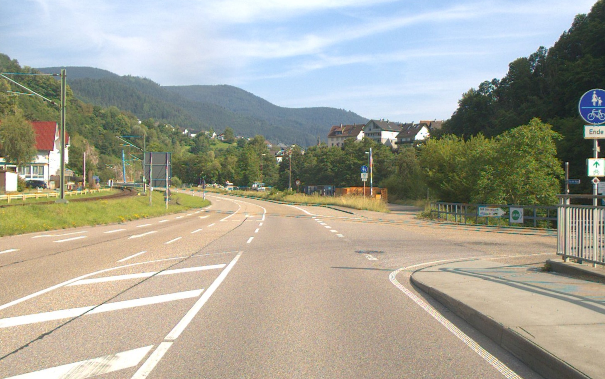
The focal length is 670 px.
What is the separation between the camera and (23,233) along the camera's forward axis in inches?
966

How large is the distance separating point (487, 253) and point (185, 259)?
7905mm

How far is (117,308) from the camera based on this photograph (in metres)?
8.93

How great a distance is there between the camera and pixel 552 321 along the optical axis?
22.9ft

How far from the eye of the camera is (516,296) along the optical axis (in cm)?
879

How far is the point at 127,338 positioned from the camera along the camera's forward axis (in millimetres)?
7135

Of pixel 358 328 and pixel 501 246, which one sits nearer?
pixel 358 328

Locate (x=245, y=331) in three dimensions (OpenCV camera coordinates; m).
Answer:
(-0.63, 1.49, 7.39)

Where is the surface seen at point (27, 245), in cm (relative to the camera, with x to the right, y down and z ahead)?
(-801, 155, 1959)

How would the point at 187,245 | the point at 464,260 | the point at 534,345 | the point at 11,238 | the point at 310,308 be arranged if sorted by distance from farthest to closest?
the point at 11,238, the point at 187,245, the point at 464,260, the point at 310,308, the point at 534,345

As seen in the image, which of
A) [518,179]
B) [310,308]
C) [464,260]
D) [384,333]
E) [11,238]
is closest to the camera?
[384,333]

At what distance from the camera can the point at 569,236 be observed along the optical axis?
40.3 ft

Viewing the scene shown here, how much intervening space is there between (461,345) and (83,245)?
51.6 feet

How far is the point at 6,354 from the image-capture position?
6408 mm

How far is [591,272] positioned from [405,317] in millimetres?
4632

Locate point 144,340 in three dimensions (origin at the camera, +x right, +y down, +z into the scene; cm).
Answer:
(-164, 149, 697)

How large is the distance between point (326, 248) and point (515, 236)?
33.2 feet

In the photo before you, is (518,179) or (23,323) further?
(518,179)

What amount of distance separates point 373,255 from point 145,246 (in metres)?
6.84

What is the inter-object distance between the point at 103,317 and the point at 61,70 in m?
32.8

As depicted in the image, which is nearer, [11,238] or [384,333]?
[384,333]

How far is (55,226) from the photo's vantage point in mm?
28297

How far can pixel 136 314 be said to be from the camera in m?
8.43
